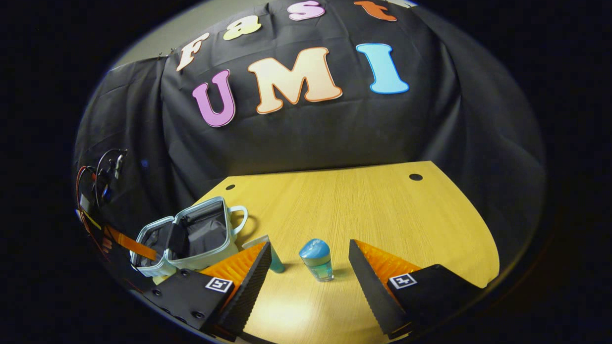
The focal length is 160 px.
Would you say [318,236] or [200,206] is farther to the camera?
[200,206]

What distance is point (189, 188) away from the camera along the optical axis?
0.98m

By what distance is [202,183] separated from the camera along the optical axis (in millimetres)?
948

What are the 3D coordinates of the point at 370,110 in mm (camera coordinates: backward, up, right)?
(-567, 287, 262)

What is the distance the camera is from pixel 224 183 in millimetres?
841

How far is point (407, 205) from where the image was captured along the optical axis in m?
0.38

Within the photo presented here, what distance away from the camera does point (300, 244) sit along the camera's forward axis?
1.157 feet

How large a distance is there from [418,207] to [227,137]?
2.911 feet

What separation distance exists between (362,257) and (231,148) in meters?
0.84

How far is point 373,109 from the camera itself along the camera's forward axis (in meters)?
0.56

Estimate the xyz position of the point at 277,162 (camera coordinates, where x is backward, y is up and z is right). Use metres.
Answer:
(-0.768, 0.052, -0.138)

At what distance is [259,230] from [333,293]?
11.58 inches

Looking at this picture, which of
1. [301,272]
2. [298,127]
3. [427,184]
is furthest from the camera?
[298,127]

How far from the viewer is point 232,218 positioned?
1.645ft

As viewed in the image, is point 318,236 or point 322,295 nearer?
point 322,295

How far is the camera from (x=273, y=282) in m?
0.26

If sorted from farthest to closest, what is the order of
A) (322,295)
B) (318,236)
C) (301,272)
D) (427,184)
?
(427,184) > (318,236) > (301,272) > (322,295)

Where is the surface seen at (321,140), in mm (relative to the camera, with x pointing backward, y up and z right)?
(-668, 154, 68)

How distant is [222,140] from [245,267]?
2.731ft

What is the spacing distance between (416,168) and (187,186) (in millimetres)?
1424

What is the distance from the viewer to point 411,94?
0.50 m

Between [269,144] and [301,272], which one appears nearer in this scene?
[301,272]

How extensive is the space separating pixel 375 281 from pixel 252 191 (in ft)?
2.18
